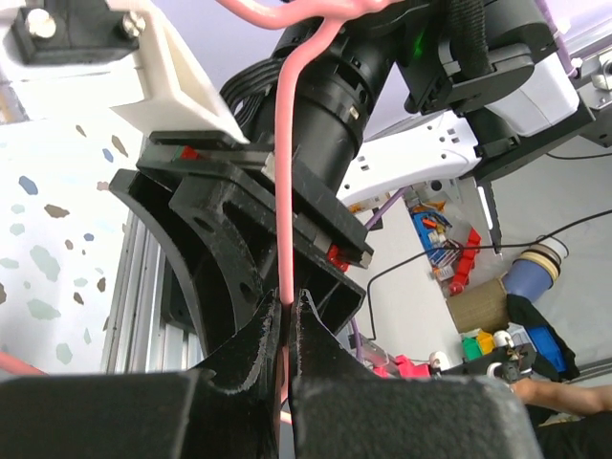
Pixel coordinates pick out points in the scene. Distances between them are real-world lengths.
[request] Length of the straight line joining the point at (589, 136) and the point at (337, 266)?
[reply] They're about 61 centimeters apart.
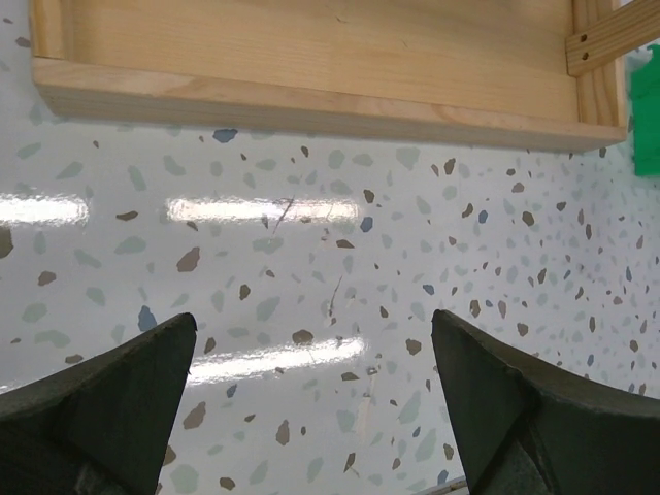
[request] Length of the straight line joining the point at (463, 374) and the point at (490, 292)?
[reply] They're about 35 centimeters apart.
